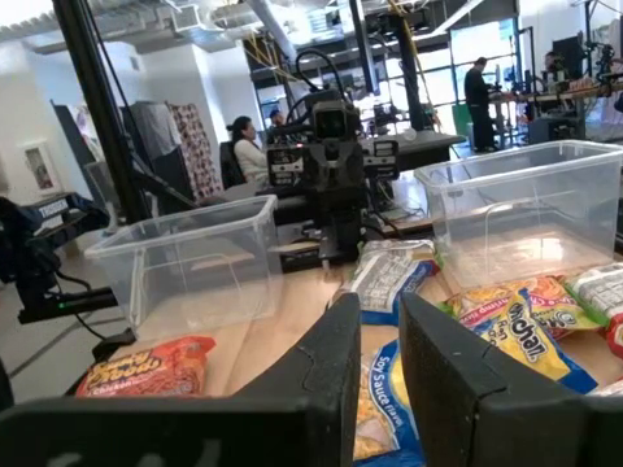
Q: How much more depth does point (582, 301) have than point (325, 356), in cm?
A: 34.4
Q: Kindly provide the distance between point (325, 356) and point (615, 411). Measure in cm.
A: 4.4
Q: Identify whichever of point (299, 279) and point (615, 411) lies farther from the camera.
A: point (299, 279)
